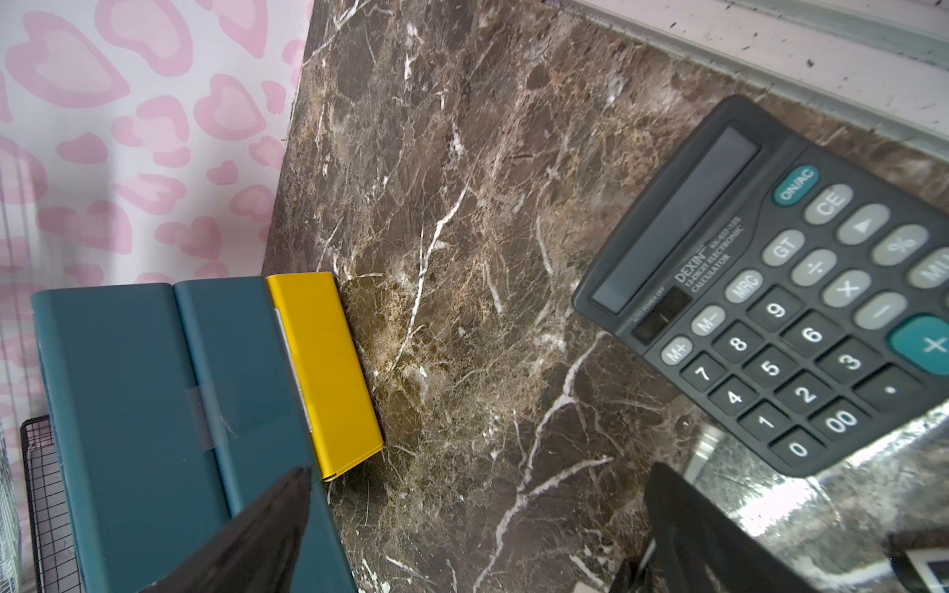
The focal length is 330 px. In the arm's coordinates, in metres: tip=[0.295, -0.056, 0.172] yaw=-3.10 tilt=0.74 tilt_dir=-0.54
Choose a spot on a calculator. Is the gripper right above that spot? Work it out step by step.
Calculator: pixel (766, 276)
Where the gripper would land: (619, 360)
Gap right in the image: about 0.069 m
Gap up in the image: about 0.054 m
Image right, in the arm's axes = (cos(yaw), sin(yaw)) = (cos(-3.10), sin(-3.10)) = (-0.999, -0.042)
Image up, in the arm's axes = (-sin(yaw), cos(yaw)) = (0.042, -0.999)
Move = gap right * image right + gap up * image up = 0.069 * (-0.999, -0.042) + 0.054 * (0.042, -0.999) = (-0.067, -0.057) m
Target = tip + move = (0.295, -0.056) + (-0.067, -0.057) = (0.228, -0.113) m
Length of the move = sqrt((-0.067)^2 + (-0.057)^2) = 0.088 m
Lined up (within 0.02 m)? 0.088 >= 0.02, so no
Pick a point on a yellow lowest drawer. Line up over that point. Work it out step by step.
Yellow lowest drawer: pixel (347, 437)
Where the gripper would land: (619, 360)
Gap right in the image: about -0.238 m
Gap up in the image: about -0.102 m
Image right, in the arm's axes = (cos(yaw), sin(yaw)) = (cos(-3.10), sin(-3.10)) = (-0.999, -0.042)
Image up, in the arm's axes = (-sin(yaw), cos(yaw)) = (0.042, -0.999)
Move = gap right * image right + gap up * image up = -0.238 * (-0.999, -0.042) + (-0.102) * (0.042, -0.999) = (0.233, 0.112) m
Target = tip + move = (0.295, -0.056) + (0.233, 0.112) = (0.528, 0.056) m
Length of the move = sqrt(0.233^2 + 0.112^2) = 0.259 m
Lined up before moving (within 0.02 m)? 0.259 >= 0.02, so no
